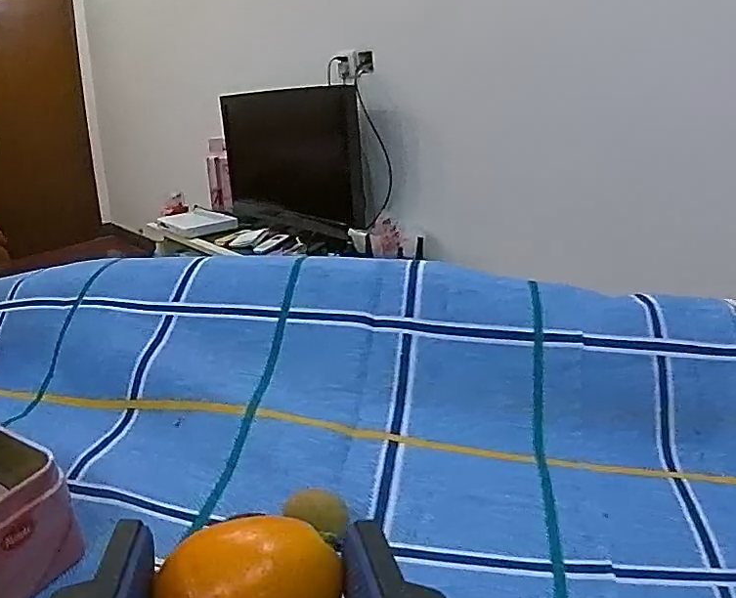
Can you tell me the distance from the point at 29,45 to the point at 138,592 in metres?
4.589

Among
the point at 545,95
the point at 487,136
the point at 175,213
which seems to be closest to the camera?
the point at 545,95

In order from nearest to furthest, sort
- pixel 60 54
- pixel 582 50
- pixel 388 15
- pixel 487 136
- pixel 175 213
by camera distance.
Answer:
pixel 582 50 → pixel 487 136 → pixel 388 15 → pixel 175 213 → pixel 60 54

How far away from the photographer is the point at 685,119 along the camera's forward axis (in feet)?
3.642

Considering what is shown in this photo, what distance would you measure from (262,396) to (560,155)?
49.01 inches

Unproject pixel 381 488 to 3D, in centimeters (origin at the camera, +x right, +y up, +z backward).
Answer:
(0.8, -8.5, -26.5)

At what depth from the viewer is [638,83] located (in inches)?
46.09

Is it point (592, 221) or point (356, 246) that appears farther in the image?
point (356, 246)

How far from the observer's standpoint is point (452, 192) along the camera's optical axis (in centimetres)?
167.4

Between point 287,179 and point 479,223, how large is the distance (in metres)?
0.738

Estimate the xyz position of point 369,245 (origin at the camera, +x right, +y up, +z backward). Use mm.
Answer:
(8, 147, -1666)

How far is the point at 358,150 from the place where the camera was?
5.780 feet

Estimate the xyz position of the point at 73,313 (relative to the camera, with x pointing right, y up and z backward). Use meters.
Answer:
(-0.206, -0.006, -0.388)

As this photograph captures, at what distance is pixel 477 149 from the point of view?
61.71 inches

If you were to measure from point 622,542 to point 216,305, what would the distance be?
0.278 meters

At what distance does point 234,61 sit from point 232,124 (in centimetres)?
37.2

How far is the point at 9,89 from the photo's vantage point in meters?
3.541

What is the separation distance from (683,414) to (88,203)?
14.760 feet

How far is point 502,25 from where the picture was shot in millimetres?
1391

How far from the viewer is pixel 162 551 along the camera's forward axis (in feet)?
0.725

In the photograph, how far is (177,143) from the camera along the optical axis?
2.974 meters

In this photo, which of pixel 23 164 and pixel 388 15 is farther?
pixel 23 164

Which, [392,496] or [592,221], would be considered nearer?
[392,496]
